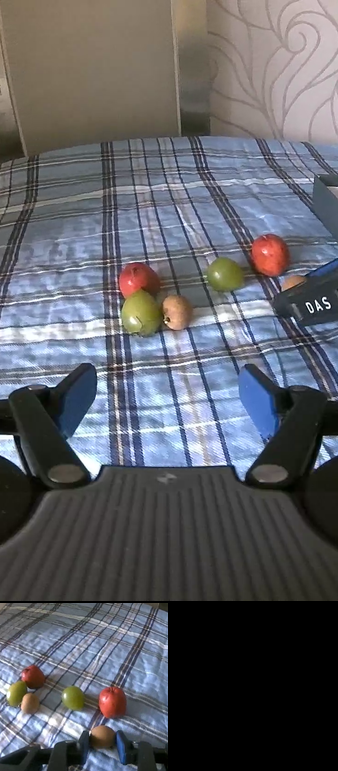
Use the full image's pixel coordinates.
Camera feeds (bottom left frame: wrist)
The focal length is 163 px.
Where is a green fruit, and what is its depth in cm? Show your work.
Position in the image: (73, 697)
Endpoints: (61, 694), (84, 701)
Apparent span = √((84 − 61)² + (701 − 694)²) = 24 px
Real span ≈ 2.8 cm
Distance from the camera = focal length × real span / apparent span = 163 × 2.8 / 24 = 19.0 cm
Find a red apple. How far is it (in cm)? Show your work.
Position in the image: (112, 702)
Endpoints: (112, 686), (112, 718)
Apparent span = 718 − 686 = 32 px
Real span ≈ 3.5 cm
Distance from the camera = focal length × real span / apparent span = 163 × 3.5 / 32 = 17.8 cm
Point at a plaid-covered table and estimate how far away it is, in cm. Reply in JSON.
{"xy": [121, 649], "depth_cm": 26.3}
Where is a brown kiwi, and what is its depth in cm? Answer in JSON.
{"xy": [102, 739], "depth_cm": 13.5}
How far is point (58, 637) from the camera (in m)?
0.277
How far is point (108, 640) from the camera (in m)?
0.276
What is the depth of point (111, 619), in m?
0.319
